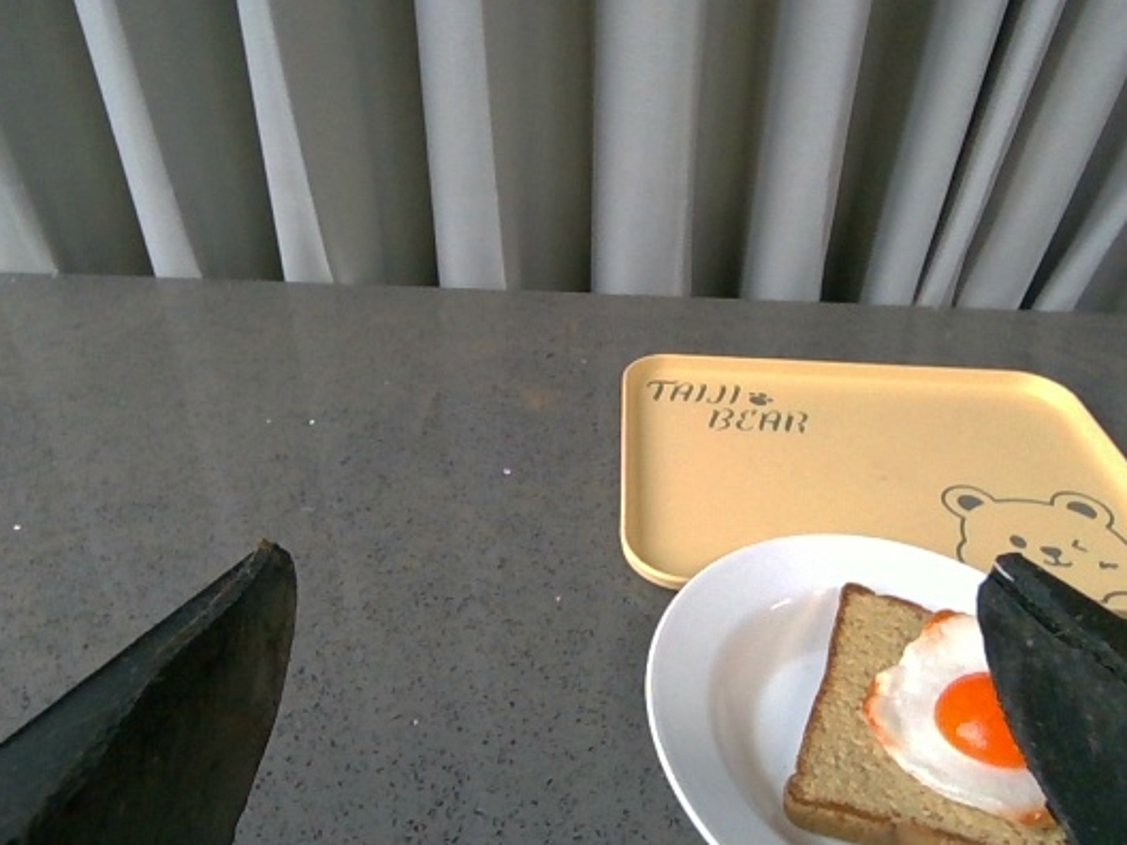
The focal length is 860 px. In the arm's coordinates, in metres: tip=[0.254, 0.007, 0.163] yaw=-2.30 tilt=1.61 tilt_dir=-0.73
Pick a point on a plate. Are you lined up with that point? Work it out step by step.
Plate: pixel (728, 705)
Spot straight below the gripper: below the image
Gap right in the image ≈ 0.072 m
Gap up in the image ≈ 0.177 m
Image right, in the arm's axes = (cos(yaw), sin(yaw)) = (cos(-2.30), sin(-2.30)) = (-0.666, -0.746)
Image up, in the arm's axes = (-sin(yaw), cos(yaw)) = (0.746, -0.666)
Move = gap right × image right + gap up × image up = 0.072 × (-0.666, -0.746) + 0.177 × (0.746, -0.666) = (0.084, -0.172) m
Target = tip + move = (0.254, 0.007) + (0.084, -0.172) = (0.338, -0.165) m
Length of the move = √(0.084² + (-0.172)²) = 0.191 m
Lined up (within 0.02 m)? 0.191 ≥ 0.02, so no
